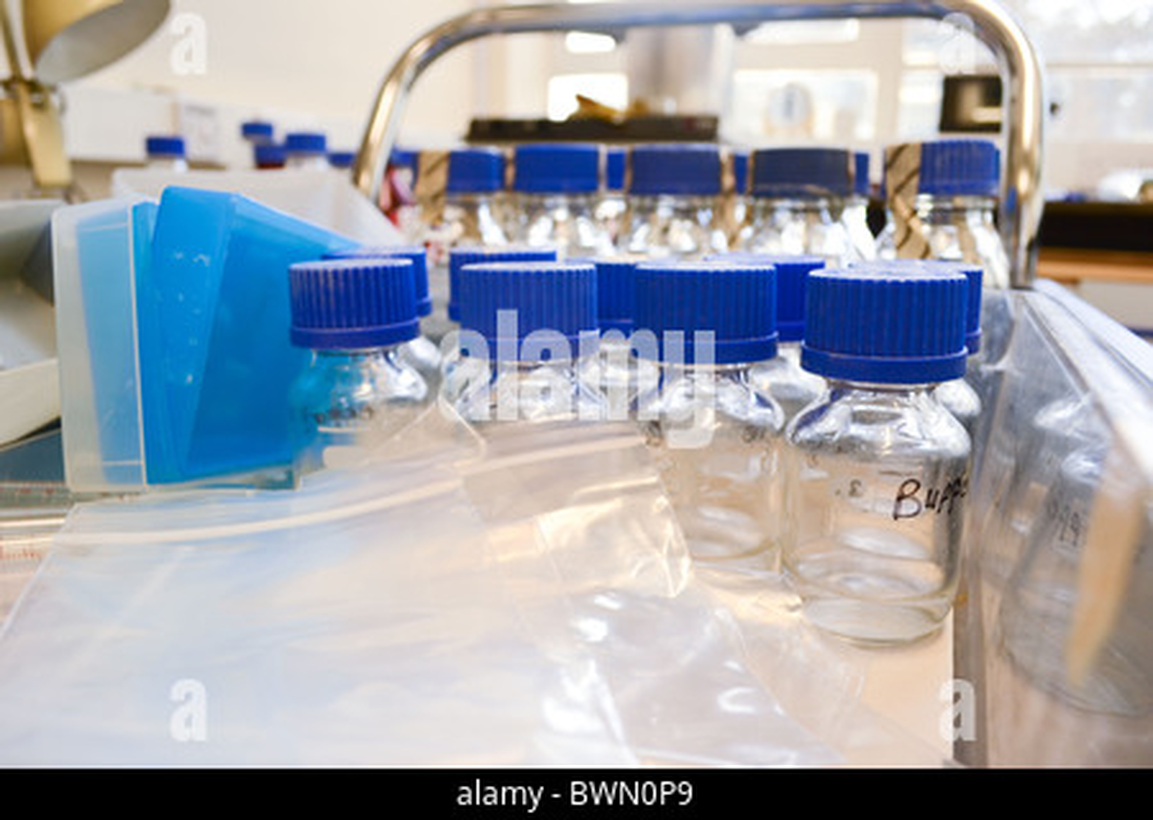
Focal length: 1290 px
Q1. Depth reading at the translucent plastic box at pixel [175, 336]? Measure in inches. Answer in JSON.
A1. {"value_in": 17.2}

Q2. I want to know how far the blue lid at pixel [887, 324] is from the camera. Measure in inches. Answer in JSON.
A2. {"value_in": 14.9}

Q3. Please report the distance between the lens and the glass bottle at pixel [880, 457]. Measure in inches. Answer in JSON.
A3. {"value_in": 16.5}

